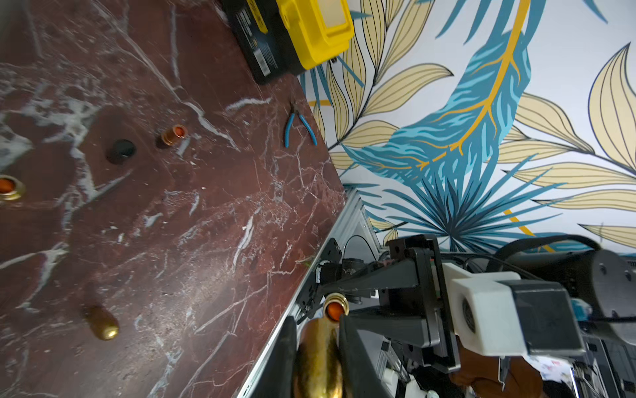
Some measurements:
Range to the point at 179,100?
Its depth is about 352 millimetres.
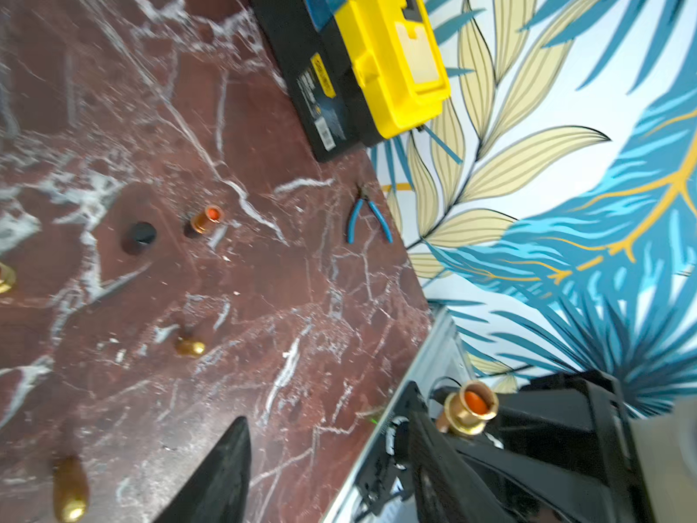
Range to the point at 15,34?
Its depth is about 233 millimetres.
